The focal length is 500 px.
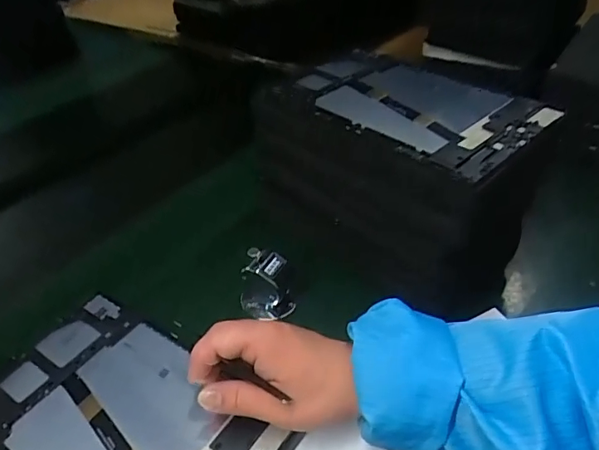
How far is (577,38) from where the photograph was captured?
654mm

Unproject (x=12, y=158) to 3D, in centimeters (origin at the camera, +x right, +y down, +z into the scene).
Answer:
(-67.8, -15.8, 117.2)

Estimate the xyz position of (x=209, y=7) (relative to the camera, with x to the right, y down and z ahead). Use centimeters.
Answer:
(-20.0, -48.1, 109.8)

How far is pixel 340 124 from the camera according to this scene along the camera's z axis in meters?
0.422

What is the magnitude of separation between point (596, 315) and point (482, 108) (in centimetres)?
19.6

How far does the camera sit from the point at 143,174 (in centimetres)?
118.9

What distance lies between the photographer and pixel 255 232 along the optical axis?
557mm

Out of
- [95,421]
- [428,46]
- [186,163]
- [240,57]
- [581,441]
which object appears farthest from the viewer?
[186,163]

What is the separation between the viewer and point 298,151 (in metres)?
0.480

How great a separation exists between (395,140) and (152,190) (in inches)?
36.86

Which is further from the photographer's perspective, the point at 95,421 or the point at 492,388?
the point at 95,421

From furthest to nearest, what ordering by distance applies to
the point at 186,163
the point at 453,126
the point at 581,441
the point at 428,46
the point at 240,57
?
the point at 186,163 > the point at 240,57 > the point at 428,46 > the point at 453,126 > the point at 581,441

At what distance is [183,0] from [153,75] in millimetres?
198

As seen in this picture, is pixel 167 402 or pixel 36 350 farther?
pixel 36 350

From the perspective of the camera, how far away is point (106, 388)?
0.391 meters

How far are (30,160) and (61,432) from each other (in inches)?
38.46

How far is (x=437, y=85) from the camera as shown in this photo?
1.578ft

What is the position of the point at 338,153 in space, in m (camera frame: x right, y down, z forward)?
(0.034, -0.063, 0.435)

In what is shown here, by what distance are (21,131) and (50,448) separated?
97.6 centimetres

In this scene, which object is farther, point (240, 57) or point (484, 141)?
point (240, 57)

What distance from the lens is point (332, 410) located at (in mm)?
328

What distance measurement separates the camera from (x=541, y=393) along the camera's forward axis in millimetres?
303

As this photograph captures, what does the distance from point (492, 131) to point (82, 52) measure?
1031mm
